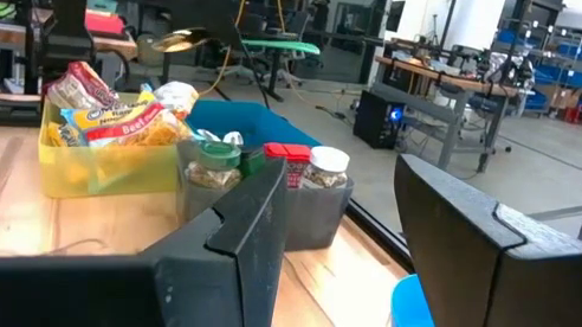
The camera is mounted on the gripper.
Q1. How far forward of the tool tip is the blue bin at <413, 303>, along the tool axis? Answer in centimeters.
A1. ~16.8cm

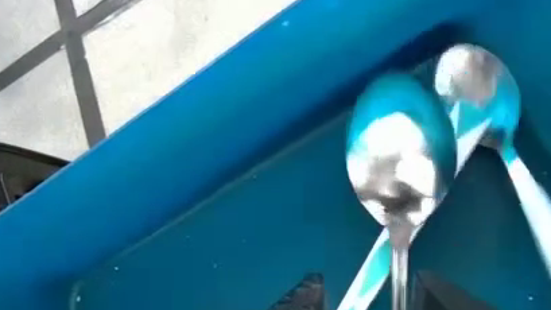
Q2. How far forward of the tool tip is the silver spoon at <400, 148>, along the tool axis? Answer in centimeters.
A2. ~3.9cm

